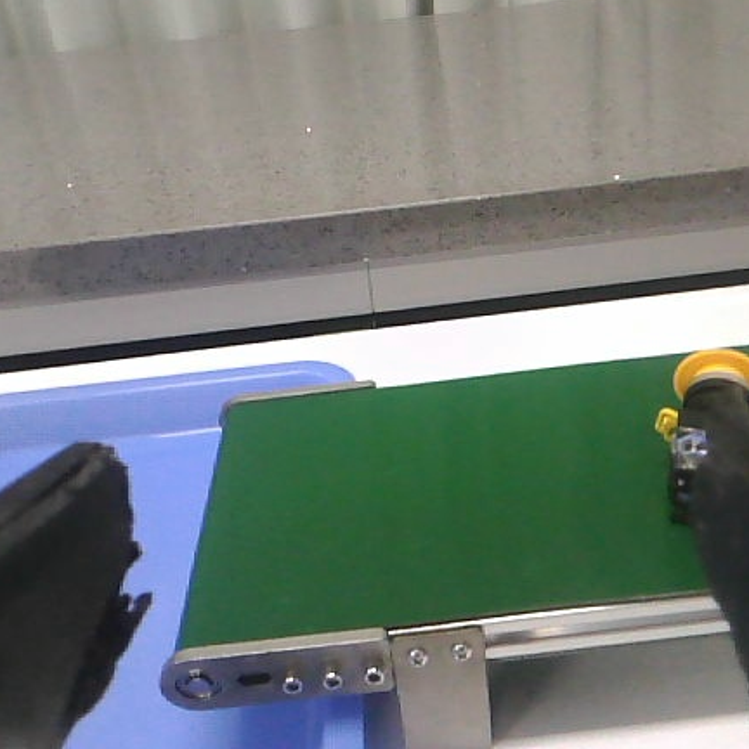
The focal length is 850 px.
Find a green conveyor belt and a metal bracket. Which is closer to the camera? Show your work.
Green conveyor belt: pixel (467, 498), depth: about 36.4 cm
Metal bracket: pixel (439, 666), depth: about 31.3 cm
Depths: 31.3 < 36.4
Closer: metal bracket
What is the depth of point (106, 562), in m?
0.096
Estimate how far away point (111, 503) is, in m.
0.097
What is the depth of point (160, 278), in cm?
59.7
